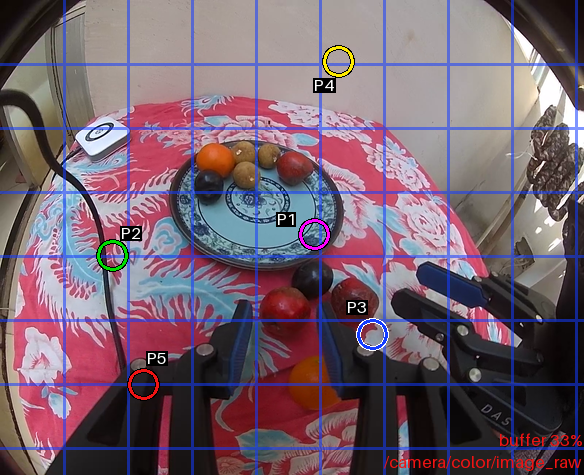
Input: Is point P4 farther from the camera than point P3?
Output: yes
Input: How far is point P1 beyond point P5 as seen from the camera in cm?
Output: 12.6
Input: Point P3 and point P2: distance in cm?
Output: 20.7
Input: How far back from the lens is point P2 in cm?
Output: 13.5
